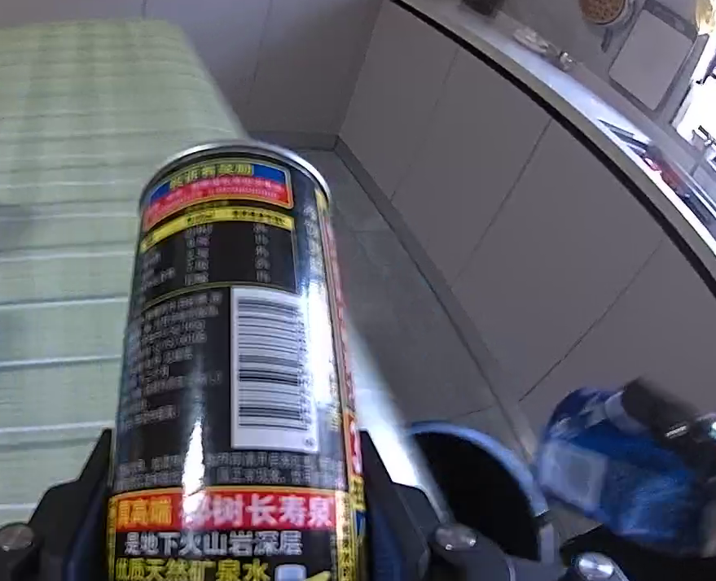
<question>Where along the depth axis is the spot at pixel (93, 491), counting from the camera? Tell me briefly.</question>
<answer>The spot at pixel (93, 491) sits about 7.8 centimeters away.</answer>
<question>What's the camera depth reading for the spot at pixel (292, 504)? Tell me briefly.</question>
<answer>Approximately 7.3 centimeters.</answer>
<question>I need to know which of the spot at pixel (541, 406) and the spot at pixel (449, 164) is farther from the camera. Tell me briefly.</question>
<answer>I'd go with the spot at pixel (449, 164).</answer>
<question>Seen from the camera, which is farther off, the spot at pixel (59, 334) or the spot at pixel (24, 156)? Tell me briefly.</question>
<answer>The spot at pixel (24, 156) is more distant.</answer>
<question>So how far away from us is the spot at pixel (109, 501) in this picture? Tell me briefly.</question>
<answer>Maybe 7.9 centimeters.</answer>
